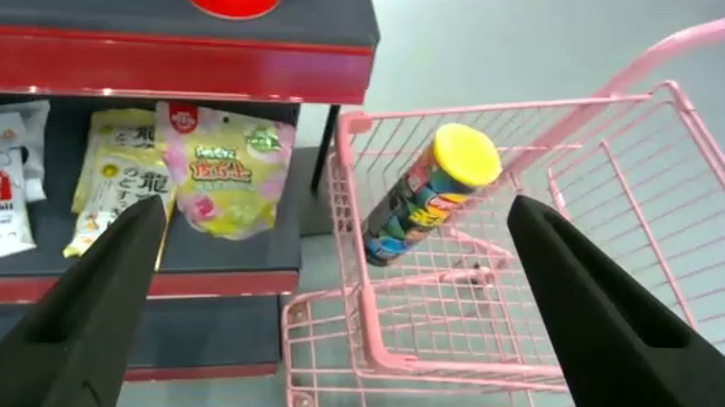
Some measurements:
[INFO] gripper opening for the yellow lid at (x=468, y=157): 6.9 cm
